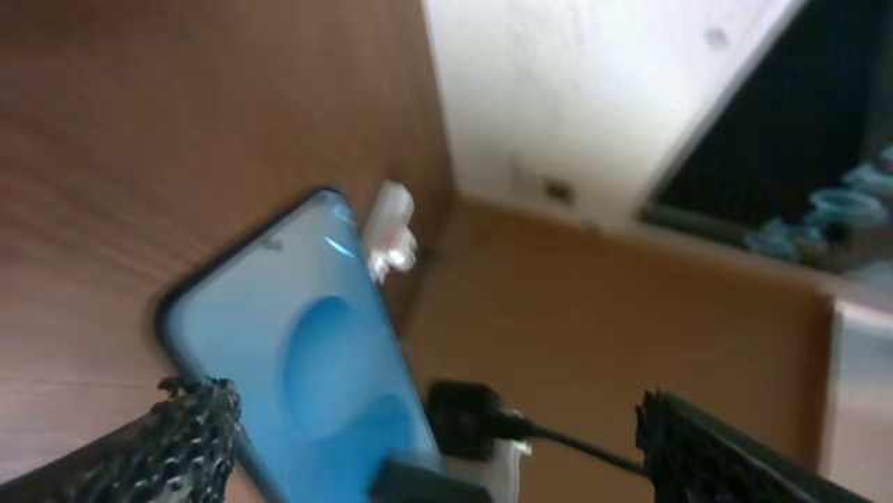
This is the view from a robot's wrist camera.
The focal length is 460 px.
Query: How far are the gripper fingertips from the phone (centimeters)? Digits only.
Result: 6.4
